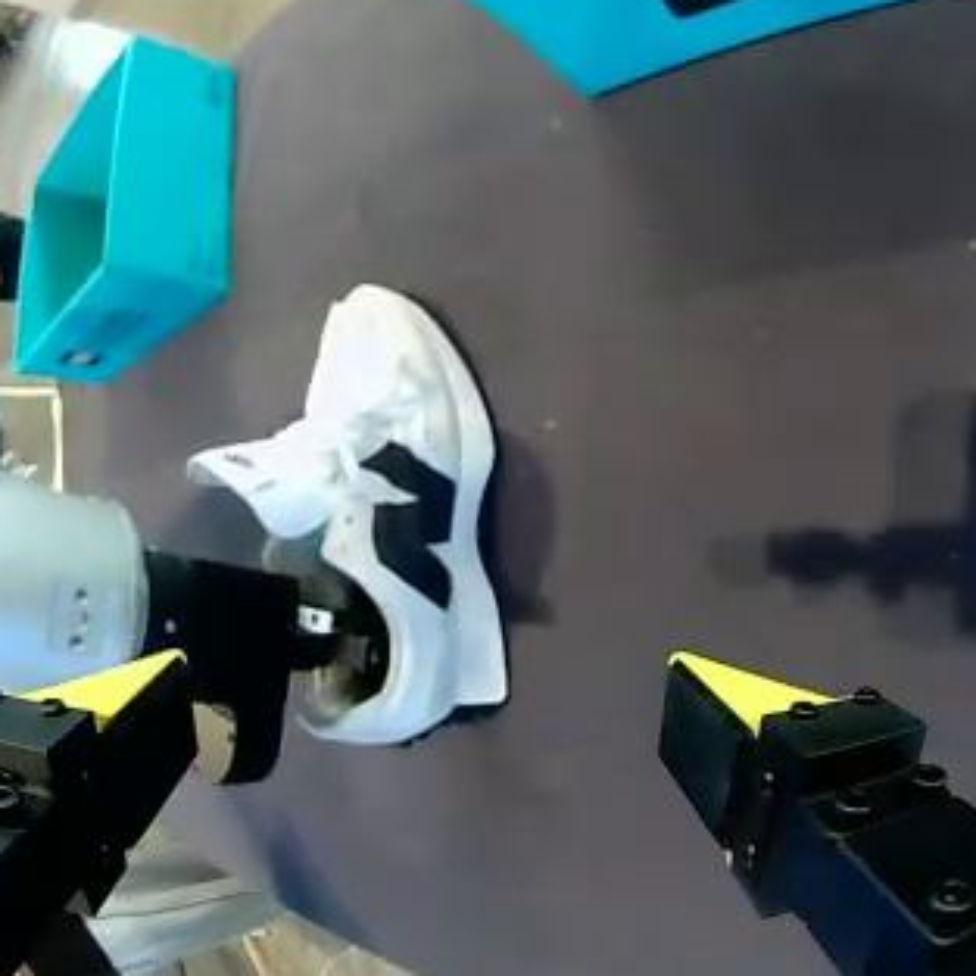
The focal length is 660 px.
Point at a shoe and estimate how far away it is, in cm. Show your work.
Position in the image: (391, 453)
Opposite edges: (312, 385), (457, 706)
Apparent size = √((457 - 312)² + (706 - 385)²) = 352 px
Actual size ≈ 21.8 cm
Distance from the camera = focal length × actual size / apparent size = 660 × 21.8 / 352 = 40.9 cm
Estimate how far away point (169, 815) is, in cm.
72.5
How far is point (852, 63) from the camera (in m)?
0.257
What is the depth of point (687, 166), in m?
0.326
